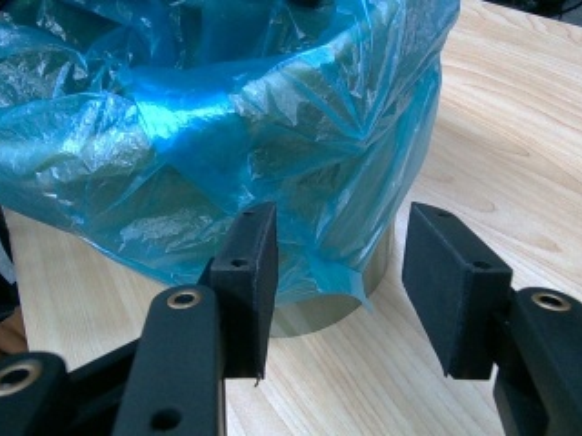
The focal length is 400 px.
**Question:** Which is closer to the camera if you compare pixel x=75, y=418 and pixel x=526, y=24?
**Answer:** pixel x=75, y=418

**Question:** Which is closer to the camera if you compare pixel x=573, y=86 and pixel x=524, y=231?
**Answer:** pixel x=524, y=231

**Question:** Which is closer to the camera if you compare pixel x=450, y=355 and pixel x=501, y=178?
**Answer:** pixel x=450, y=355

**Question:** Say the depth of pixel x=573, y=153. [centimetres] Round it. Leave out the unit.
**Answer:** 31

**Question:** How far do you reckon pixel x=450, y=355 is from pixel x=526, y=24? [centimetres] Round it. Leave out the unit.
**Answer:** 48

